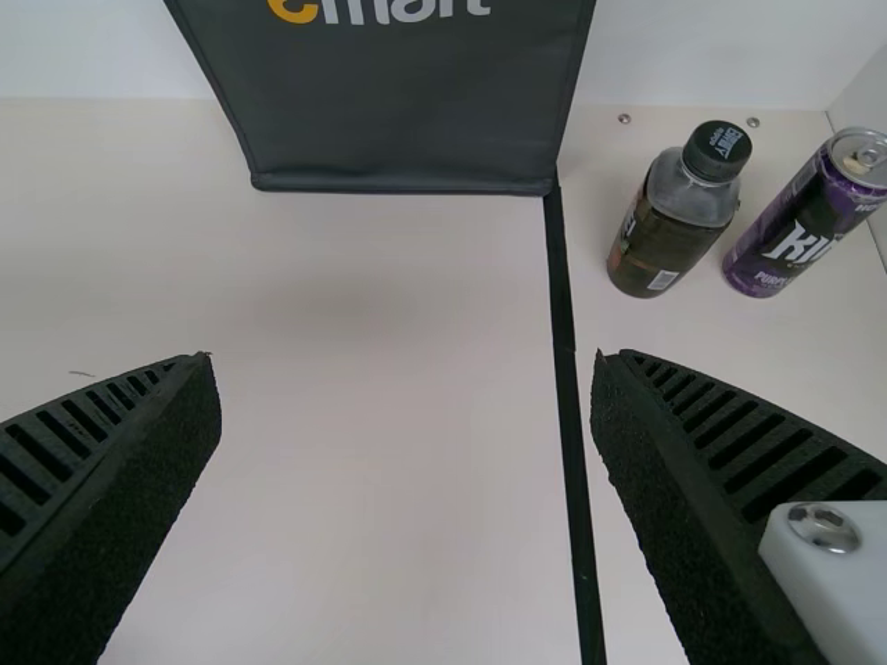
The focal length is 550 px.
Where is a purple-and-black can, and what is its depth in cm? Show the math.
Position in the image: (811, 214)
Endpoints: (785, 186), (838, 240)
Span in the image = √((838 − 785)² + (240 − 186)²) = 76 px
Physical span ≈ 5.6 cm
Distance from the camera = focal length × physical span ÷ span in the image = 550 × 5.6 ÷ 76 = 40.5 cm
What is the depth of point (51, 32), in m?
0.526
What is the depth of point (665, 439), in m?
0.084
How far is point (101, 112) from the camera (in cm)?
58.4
